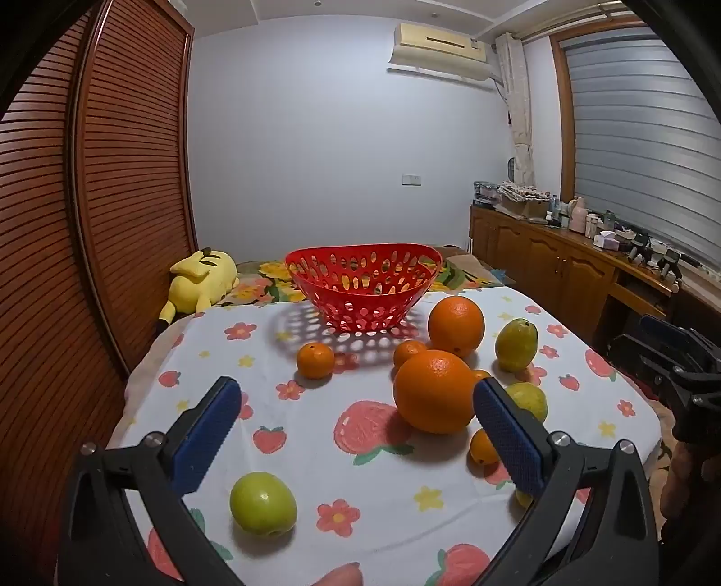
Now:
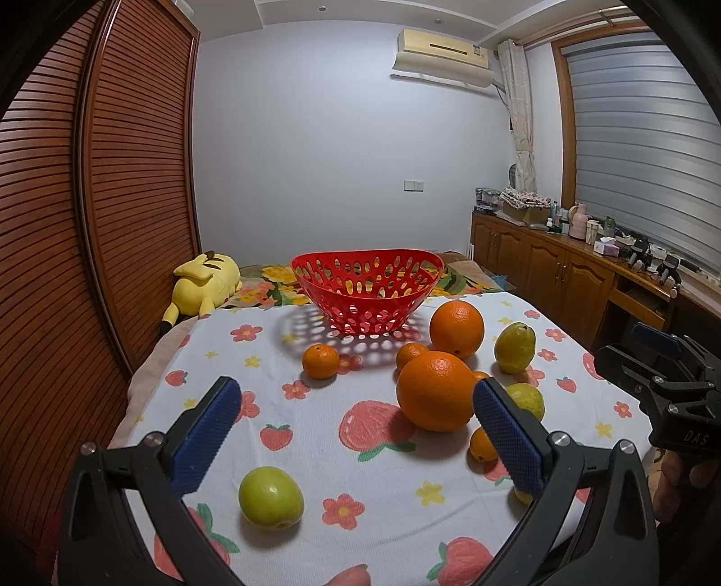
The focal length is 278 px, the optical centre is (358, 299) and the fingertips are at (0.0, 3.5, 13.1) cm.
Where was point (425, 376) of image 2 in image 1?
[423, 376]
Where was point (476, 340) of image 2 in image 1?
[476, 337]
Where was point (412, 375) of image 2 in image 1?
[410, 375]
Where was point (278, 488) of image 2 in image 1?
[269, 495]
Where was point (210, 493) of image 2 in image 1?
[204, 498]
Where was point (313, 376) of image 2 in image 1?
[308, 375]
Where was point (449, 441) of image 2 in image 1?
[448, 444]
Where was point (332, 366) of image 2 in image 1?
[327, 365]
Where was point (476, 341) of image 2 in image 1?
[475, 337]
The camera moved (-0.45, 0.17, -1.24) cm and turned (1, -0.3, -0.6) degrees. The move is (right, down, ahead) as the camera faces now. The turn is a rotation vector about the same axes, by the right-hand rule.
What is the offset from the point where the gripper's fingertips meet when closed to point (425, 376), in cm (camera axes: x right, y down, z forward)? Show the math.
In image 1: (423, 376)
Lens distortion: small
With the camera's turn undone = (423, 376) rotated by (-1, 0.3, 0.6) degrees = (424, 382)
Shift in y = 382 - 376 = 6 px, too small to triangulate
Estimated depth ~ 23.9 cm
Right of the camera ~ 6.1 cm
Down from the camera ~ 7.0 cm
Offset = (right, down, depth) - fingertips = (6.1, 7.0, 23.9) - (0.0, 3.5, 13.1) = (6.1, 3.5, 10.8) cm
Is that point where the fingertips would close? no
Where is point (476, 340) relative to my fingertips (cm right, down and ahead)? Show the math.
In image 1: (476, 337)
Lens distortion: small
With the camera's turn undone = (476, 337) rotated by (-1, 0.3, 0.6) degrees = (478, 343)
Shift in y = 343 - 340 = 3 px, too small to triangulate
Estimated depth ~ 33.1 cm
Right of the camera ~ 15.2 cm
Down from the camera ~ 5.3 cm
Offset = (right, down, depth) - fingertips = (15.2, 5.3, 33.1) - (0.0, 3.5, 13.1) = (15.2, 1.8, 20.0) cm
Is that point where the fingertips would close? no
